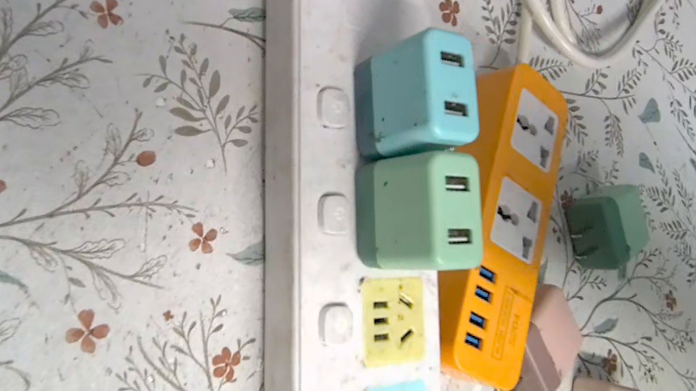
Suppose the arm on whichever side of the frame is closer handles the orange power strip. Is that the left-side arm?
No
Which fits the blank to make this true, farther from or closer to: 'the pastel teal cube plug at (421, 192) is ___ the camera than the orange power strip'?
Closer to
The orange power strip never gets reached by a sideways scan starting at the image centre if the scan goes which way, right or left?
Left
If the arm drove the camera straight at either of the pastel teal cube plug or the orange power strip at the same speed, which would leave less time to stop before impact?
The pastel teal cube plug
